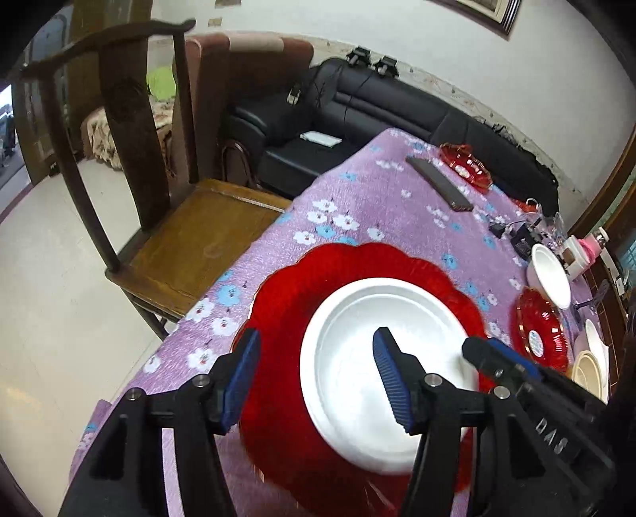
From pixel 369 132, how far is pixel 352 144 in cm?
12.8

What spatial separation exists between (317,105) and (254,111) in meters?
0.45

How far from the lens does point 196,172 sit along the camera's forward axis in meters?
0.64

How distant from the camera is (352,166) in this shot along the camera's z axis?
1.140ft

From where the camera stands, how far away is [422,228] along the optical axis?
29.9cm

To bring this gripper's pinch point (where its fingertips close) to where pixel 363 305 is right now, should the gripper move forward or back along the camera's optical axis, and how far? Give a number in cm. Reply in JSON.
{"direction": "forward", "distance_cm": 3.4}

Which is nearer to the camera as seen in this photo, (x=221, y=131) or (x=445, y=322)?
(x=445, y=322)

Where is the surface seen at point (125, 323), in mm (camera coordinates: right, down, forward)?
(-824, 240, 789)

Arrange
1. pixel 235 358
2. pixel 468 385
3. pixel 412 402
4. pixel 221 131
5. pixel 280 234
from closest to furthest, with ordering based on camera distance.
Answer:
pixel 412 402 → pixel 235 358 → pixel 468 385 → pixel 280 234 → pixel 221 131

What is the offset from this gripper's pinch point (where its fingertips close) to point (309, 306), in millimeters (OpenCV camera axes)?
(-5, -11, 22)

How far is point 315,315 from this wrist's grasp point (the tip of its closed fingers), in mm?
13

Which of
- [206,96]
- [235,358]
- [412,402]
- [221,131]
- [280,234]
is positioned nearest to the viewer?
[412,402]

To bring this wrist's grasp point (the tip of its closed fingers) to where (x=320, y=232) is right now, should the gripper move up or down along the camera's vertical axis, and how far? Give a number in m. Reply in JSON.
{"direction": "up", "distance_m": 0.070}

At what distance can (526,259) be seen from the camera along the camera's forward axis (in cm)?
36.0

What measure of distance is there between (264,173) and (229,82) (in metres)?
0.51

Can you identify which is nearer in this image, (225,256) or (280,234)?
(280,234)

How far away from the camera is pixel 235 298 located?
7.06 inches

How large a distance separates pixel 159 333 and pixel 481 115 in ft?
6.72

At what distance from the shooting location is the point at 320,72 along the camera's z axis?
1.13 m

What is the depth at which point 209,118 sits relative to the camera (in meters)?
0.92

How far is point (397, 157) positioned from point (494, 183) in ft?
3.84

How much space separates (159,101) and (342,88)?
1416mm

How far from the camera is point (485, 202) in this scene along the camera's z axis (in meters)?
0.44

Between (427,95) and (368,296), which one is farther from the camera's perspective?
(427,95)

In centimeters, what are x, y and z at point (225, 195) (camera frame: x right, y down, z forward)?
(-26.6, -20.9, 65.1)

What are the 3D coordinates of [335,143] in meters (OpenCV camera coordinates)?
(0.097, -0.676, 1.208)

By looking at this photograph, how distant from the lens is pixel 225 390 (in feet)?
0.24
